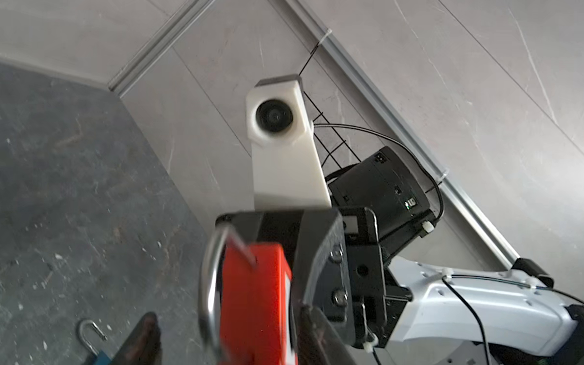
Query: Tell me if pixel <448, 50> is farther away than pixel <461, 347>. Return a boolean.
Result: True
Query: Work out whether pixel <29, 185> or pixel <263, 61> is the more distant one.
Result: Pixel <263, 61>.
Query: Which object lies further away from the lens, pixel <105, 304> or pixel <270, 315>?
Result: Pixel <105, 304>.
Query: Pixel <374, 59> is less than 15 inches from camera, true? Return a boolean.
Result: False
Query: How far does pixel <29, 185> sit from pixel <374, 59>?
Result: 26.9 inches.
